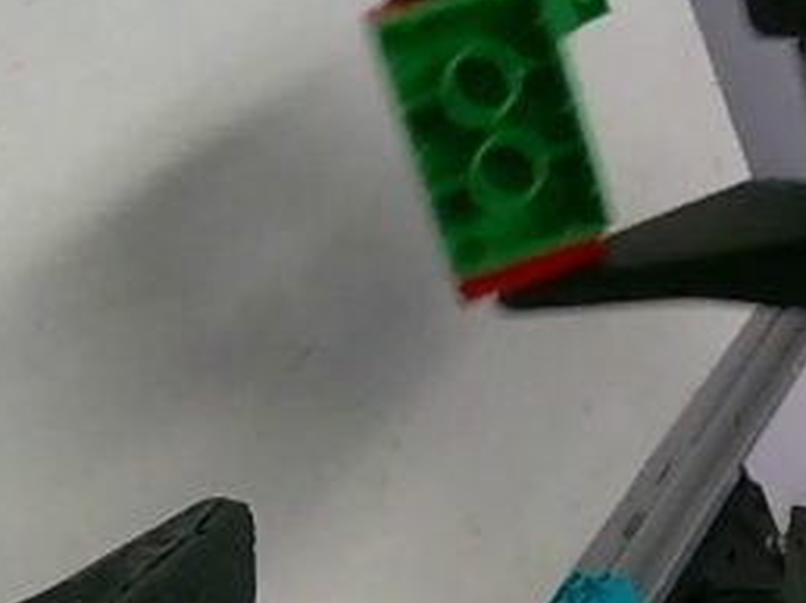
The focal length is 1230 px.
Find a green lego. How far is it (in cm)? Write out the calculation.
Pixel: (495, 135)
Edges: (413, 149), (573, 97)
Size in pixels = sqrt((573 - 413)**2 + (149 - 97)**2) = 168 px
True size ~ 3.0 cm
Distance = focal length * true size / size in pixels = 1230 * 3.0 / 168 = 22.0 cm
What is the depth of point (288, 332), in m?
0.414
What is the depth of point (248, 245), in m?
0.403
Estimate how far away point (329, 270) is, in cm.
43.2
